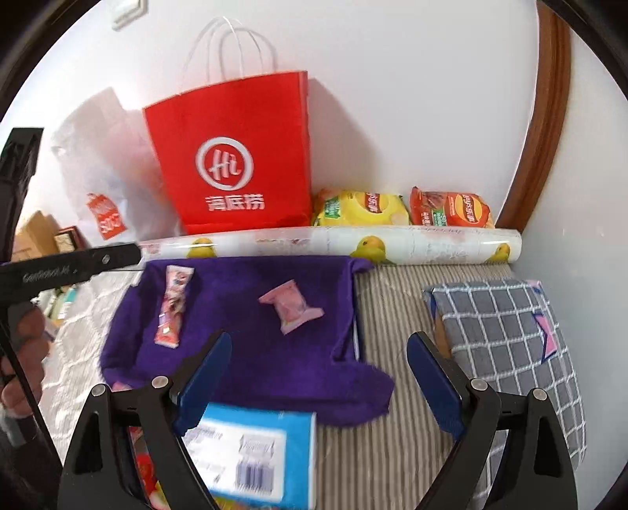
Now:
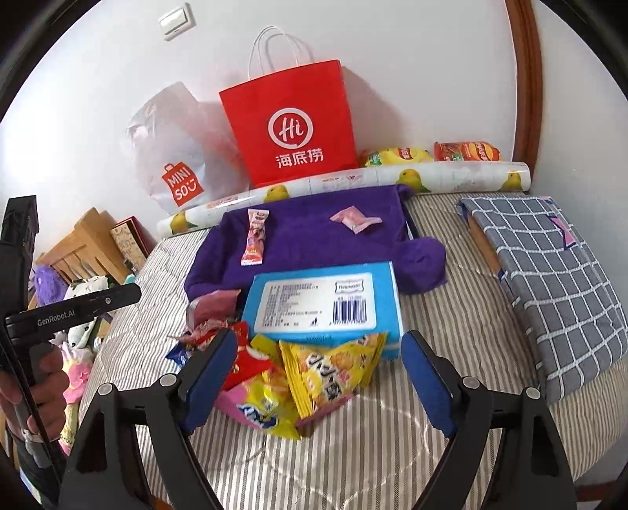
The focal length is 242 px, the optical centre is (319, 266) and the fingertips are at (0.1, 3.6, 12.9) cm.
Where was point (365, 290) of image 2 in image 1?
[275, 455]
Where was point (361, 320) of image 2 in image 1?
[267, 490]
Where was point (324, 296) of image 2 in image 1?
[228, 452]
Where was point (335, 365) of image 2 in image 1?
out of view
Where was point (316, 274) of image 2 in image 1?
[222, 415]
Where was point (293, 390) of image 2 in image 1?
out of view
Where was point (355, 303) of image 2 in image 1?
[261, 471]
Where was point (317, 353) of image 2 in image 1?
out of view
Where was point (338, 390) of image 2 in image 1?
out of view
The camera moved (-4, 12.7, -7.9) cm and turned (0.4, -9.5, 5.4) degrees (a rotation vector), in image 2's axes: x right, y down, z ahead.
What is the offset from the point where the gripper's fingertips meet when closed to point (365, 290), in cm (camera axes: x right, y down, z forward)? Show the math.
Match in image 1: (275, 455)
Lens distortion: too large to triangulate
Estimated depth ~ 22.3 cm
Right of the camera ~ 4.4 cm
Down from the camera ~ 2.2 cm
From the fingertips = (right, down, depth) - fingertips = (4.4, 2.2, 22.3) - (0.1, 3.6, 12.9) = (4.3, -1.4, 9.4) cm
Between the fingers? no
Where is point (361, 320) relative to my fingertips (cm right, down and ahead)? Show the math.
Match in image 1: (267, 490)
Lens distortion: too large to triangulate
Estimated depth ~ 20.2 cm
Right of the camera ~ 3.7 cm
Down from the camera ~ 4.6 cm
From the fingertips = (right, down, depth) - fingertips = (3.7, 4.6, 20.2) - (0.1, 3.6, 12.9) = (3.6, 1.0, 7.3) cm
Between the fingers? no
